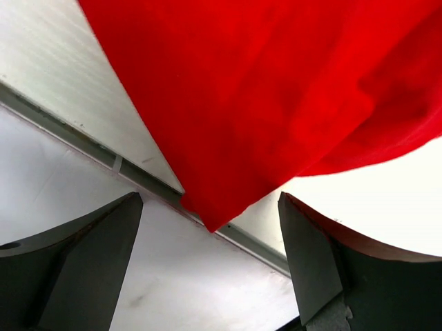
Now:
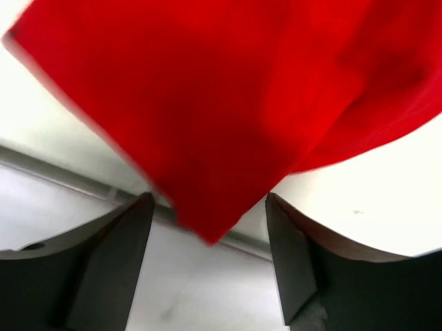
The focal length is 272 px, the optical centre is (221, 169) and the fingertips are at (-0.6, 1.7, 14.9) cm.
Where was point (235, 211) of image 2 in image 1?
[241, 203]
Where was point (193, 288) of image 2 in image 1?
[174, 276]
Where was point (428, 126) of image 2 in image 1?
[416, 153]
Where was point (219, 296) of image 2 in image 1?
[197, 286]
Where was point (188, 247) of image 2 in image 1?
[182, 233]
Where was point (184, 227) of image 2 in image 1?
[186, 210]
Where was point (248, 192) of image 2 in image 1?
[257, 187]
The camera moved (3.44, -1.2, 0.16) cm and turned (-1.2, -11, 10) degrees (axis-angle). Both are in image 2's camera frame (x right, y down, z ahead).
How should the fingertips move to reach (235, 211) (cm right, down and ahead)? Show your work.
Same point in image 1: (241, 203)
Lens distortion: small
Without the rotation = (241, 203) rotated by (1.2, 11, -10) degrees = (300, 190)
Disparity in x = 300 − 235 = 65 px
Pixels from centre = 300 − 221 = 79 px
Depth = (focal length × move right − pixels from centre × move ahead) / disparity = (272 × 3.44 − 79 × 0.16) / 65 = (935.68 − 12.64) / 65 = 923.04 / 65 = 14.2 cm
Right of the camera = (x − centre x) × depth / focal length = (235 − 221) × 14.2 / 272 = 0.7 cm
Down from the camera = (y − centre y) × depth / focal length = (211 − 169) × 14.2 / 272 = 2.2 cm
From the fingertips = (right, down, depth) − fingertips = (0.7, 2.2, 14.2) − (-0.6, 1.7, 14.9) = (1.3, 0.5, -0.7) cm
Would the fingertips close on that exact spot? yes
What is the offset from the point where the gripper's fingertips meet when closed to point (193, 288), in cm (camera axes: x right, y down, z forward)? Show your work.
Same point in image 1: (174, 276)
Lens distortion: small
Without the rotation = (174, 276) rotated by (1.2, 11, -10) degrees = (245, 271)
Disparity in x = 245 − 193 = 52 px
Pixels from centre = 245 − 221 = 24 px
Depth = (focal length × move right − pixels from centre × move ahead) / disparity = (272 × 3.44 − 24 × 0.16) / 52 = (935.68 − 3.84) / 52 = 931.84 / 52 = 17.9 cm
Right of the camera = (x − centre x) × depth / focal length = (193 − 221) × 17.9 / 272 = -1.8 cm
Down from the camera = (y − centre y) × depth / focal length = (288 − 169) × 17.9 / 272 = 7.8 cm
From the fingertips = (right, down, depth) − fingertips = (-1.8, 7.8, 17.9) − (-0.6, 1.7, 14.9) = (-1.2, 6.1, 3.0) cm
Would the fingertips close on that exact spot? no
